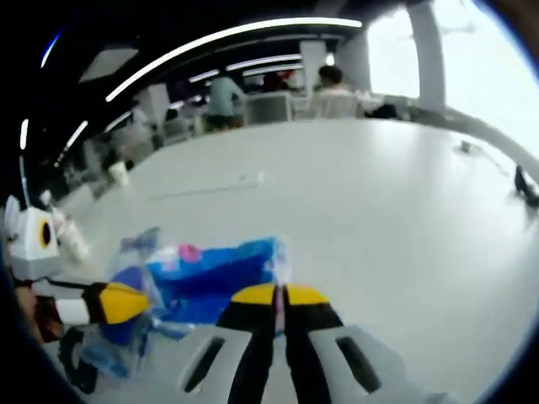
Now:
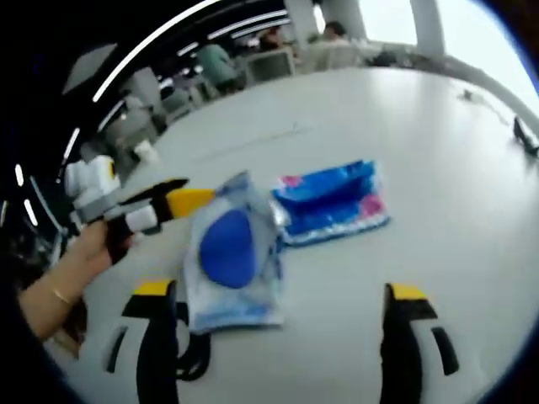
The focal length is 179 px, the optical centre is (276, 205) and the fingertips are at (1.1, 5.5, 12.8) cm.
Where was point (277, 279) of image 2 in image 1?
[139, 355]
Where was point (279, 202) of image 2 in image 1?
[153, 279]
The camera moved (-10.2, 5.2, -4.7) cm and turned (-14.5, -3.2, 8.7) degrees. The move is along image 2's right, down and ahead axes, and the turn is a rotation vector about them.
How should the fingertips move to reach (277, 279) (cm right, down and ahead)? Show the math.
In image 1: (139, 355)
Lens distortion: too large to triangulate
Depth: about 17.4 cm
Right of the camera: about 0.1 cm
Down from the camera: about 7.6 cm
Offset = (right, down, depth) - fingertips = (0.1, 7.6, 17.4) - (1.1, 5.5, 12.8) = (-1.0, 2.1, 4.6) cm
If I closed now, would that point be between the fingertips? no
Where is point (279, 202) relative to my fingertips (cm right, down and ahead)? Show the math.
In image 1: (153, 279)
Lens distortion: too large to triangulate
Depth: about 20.2 cm
Right of the camera = (x - centre x) * depth / focal length = (279 - 276) * 20.2 / 179 = 0.3 cm
Down from the camera = (y - centre y) * depth / focal length = (202 - 205) * 20.2 / 179 = -0.3 cm
Offset = (right, down, depth) - fingertips = (0.3, -0.3, 20.2) - (1.1, 5.5, 12.8) = (-0.8, -5.8, 7.4) cm
If I closed now, would that point be between the fingertips? no
